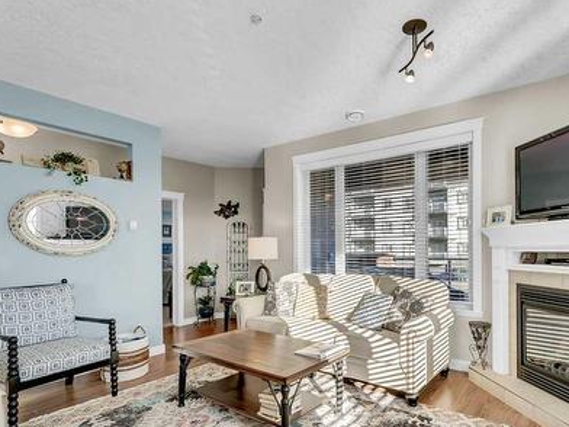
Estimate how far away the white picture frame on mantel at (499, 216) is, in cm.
314.5
